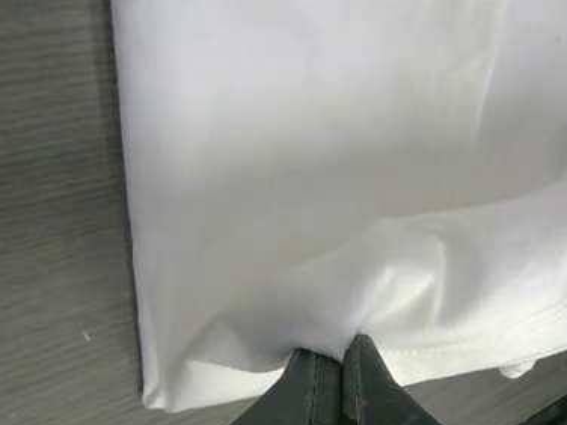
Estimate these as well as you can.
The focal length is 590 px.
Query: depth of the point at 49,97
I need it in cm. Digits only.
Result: 16.2
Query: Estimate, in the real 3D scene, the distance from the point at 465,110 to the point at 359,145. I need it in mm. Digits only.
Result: 53
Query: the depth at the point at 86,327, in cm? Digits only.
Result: 19.0
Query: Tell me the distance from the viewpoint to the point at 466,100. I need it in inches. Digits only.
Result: 9.3
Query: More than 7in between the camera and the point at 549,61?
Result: Yes.
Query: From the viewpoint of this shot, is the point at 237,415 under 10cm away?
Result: No.
